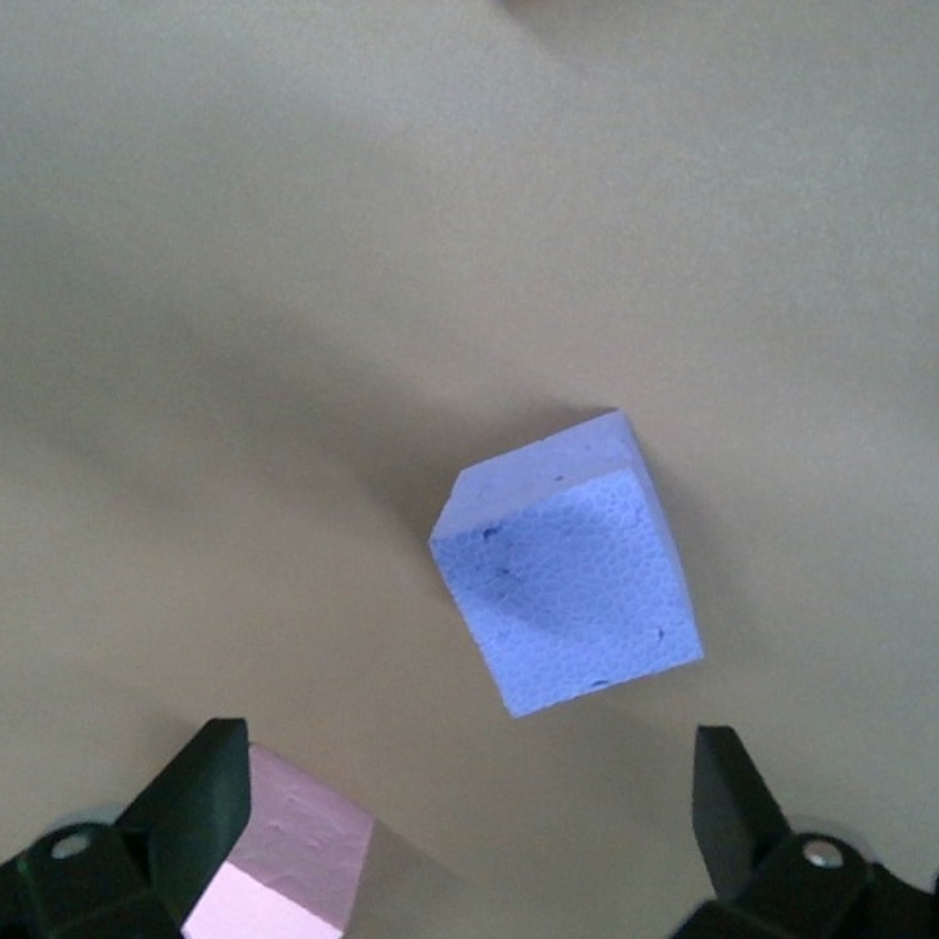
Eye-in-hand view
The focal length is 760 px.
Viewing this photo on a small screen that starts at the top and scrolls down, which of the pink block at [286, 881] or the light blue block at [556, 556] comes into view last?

The pink block.

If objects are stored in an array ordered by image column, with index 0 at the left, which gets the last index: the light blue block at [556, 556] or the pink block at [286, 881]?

The light blue block.

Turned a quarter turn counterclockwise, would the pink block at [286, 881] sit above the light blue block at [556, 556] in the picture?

No.

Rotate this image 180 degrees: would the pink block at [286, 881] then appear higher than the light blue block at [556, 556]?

Yes.

